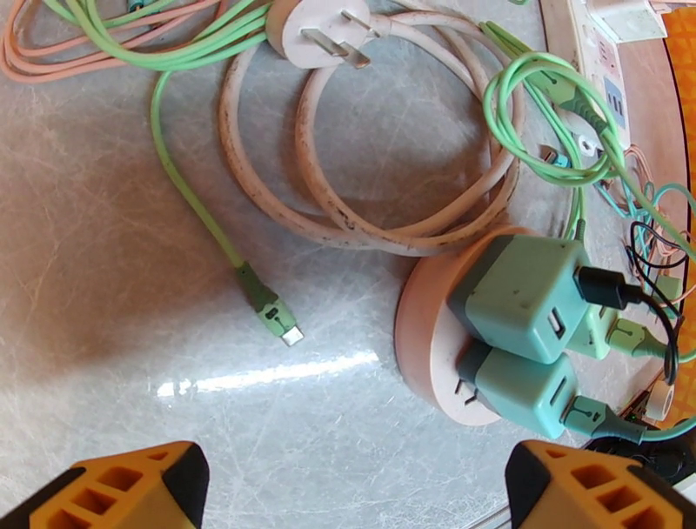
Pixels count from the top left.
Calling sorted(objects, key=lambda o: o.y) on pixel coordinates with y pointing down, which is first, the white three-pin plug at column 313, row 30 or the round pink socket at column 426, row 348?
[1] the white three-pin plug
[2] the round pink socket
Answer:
[1]
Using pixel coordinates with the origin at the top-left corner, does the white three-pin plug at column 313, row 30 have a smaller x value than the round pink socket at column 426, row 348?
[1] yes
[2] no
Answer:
[1]
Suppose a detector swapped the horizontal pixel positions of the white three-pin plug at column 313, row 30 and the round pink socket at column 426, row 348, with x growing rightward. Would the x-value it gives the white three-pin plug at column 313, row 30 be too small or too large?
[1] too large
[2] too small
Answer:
[1]
